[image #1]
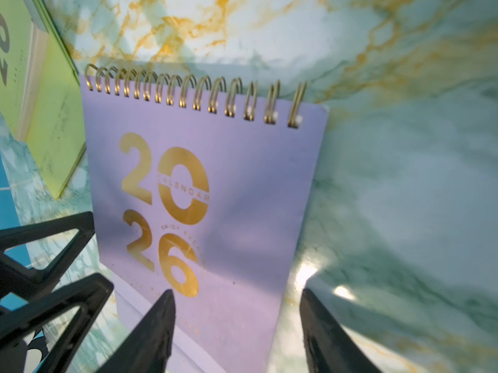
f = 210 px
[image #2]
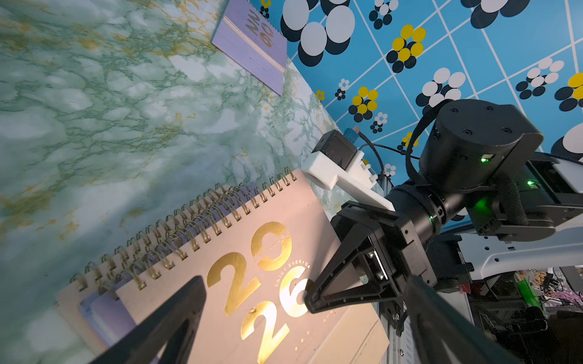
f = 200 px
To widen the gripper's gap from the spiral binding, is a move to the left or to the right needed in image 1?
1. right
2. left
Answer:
1
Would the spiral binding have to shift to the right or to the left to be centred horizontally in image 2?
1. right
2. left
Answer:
1
